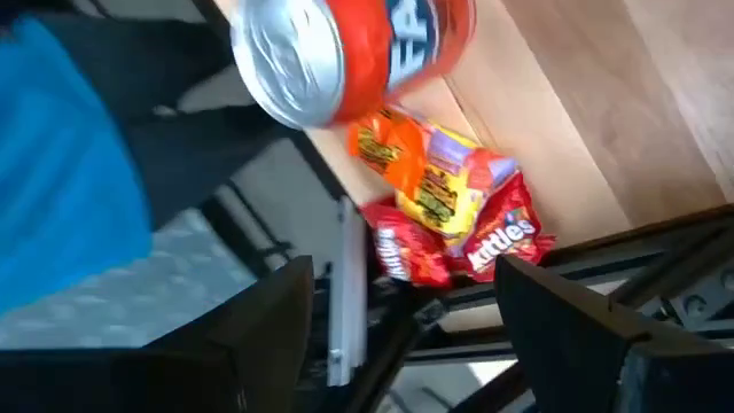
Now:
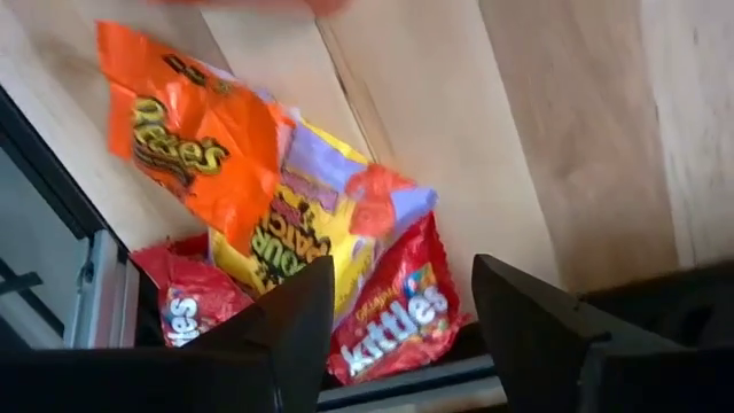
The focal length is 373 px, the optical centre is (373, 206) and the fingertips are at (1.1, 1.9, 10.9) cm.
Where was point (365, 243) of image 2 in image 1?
[477, 193]
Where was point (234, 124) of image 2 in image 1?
[403, 135]
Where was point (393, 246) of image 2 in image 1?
[494, 194]
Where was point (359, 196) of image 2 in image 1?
[470, 167]
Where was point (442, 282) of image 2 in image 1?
[532, 217]
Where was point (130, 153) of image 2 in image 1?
[358, 154]
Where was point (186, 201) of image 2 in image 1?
[384, 176]
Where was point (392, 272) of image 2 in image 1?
[497, 209]
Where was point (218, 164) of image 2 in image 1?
[397, 156]
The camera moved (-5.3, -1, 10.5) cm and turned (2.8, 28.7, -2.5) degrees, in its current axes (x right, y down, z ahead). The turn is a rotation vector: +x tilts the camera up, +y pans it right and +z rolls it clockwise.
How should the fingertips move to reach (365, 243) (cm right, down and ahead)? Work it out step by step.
Match in image 1: (477, 193)
Lens distortion: small
Corrected for the turn = (477, 193) rotated by (-2.8, -28.7, 2.5) degrees = (286, 212)
Shift in x = 286 − 365 = -79 px
Pixels from centre = 286 − 373 = -87 px
Depth = (focal length × move right − pixels from centre × move ahead) ÷ shift = (373 × (-5.3) − (-87) × 10.5) ÷ (-79) = (-1976.9 − (-913.5)) ÷ (-79) = -1063.4 ÷ (-79) = 13.5 cm
Right of the camera = (x − centre x) × depth ÷ focal length = (365 − 373) × 13.5 ÷ 373 = -0.3 cm
Down from the camera = (y − centre y) × depth ÷ focal length = (243 − 206) × 13.5 ÷ 373 = 1.3 cm
Offset = (right, down, depth) − fingertips = (-0.3, 1.3, 13.5) − (1.1, 1.9, 10.9) = (-1.4, -0.6, 2.6) cm
Between the fingers? no
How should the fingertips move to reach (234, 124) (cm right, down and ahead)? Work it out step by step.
Match in image 1: (403, 135)
Lens distortion: small
Corrected for the turn = (403, 135) rotated by (-2.8, -28.7, 2.5) degrees = (210, 146)
Shift in x = 210 − 234 = -24 px
Pixels from centre = 210 − 373 = -163 px
Depth = (focal length × move right − pixels from centre × move ahead) ÷ shift = (373 × (-5.3) − (-163) × 10.5) ÷ (-24) = (-1976.9 − (-1711.5)) ÷ (-24) = -265.4 ÷ (-24) = 11.1 cm
Right of the camera = (x − centre x) × depth ÷ focal length = (234 − 373) × 11.1 ÷ 373 = -4.1 cm
Down from the camera = (y − centre y) × depth ÷ focal length = (124 − 206) × 11.1 ÷ 373 = -2.4 cm
Offset = (right, down, depth) − fingertips = (-4.1, -2.4, 11.1) − (1.1, 1.9, 10.9) = (-5.2, -4.3, 0.2) cm
Between the fingers? no
